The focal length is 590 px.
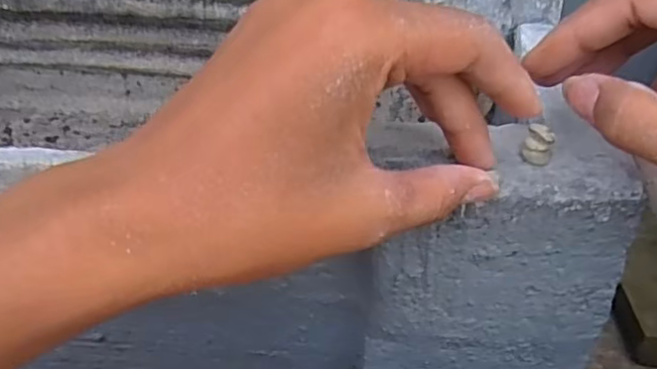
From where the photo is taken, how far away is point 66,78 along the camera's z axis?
16.10 inches

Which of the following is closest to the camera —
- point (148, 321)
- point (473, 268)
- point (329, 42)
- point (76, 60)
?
point (329, 42)

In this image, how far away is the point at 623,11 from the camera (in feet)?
0.621

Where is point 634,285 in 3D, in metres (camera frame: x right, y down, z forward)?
(0.239, 0.079, 0.463)

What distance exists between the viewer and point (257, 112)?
0.150m

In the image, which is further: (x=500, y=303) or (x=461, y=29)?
(x=500, y=303)

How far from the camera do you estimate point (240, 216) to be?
0.502 feet

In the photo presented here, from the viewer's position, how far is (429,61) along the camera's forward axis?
0.160 metres

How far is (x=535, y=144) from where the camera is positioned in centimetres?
22.0

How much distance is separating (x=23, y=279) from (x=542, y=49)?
0.586 ft

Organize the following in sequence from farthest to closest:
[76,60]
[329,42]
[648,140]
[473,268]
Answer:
1. [76,60]
2. [473,268]
3. [648,140]
4. [329,42]

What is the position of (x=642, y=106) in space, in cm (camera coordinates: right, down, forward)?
(9.5, -2.4, 18.0)

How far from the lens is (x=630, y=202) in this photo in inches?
8.49

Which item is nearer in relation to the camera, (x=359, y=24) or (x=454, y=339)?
(x=359, y=24)

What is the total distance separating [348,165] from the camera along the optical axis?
0.544 ft

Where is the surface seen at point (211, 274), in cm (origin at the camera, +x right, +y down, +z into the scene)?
(-3.1, 2.4, 15.7)

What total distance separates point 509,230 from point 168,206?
13.2cm

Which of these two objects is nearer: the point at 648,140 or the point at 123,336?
the point at 648,140

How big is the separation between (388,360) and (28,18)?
311 millimetres

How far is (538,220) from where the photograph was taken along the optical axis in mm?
221

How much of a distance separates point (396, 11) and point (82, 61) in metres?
0.309

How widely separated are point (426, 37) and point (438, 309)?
0.134 metres

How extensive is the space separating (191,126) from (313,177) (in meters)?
0.035
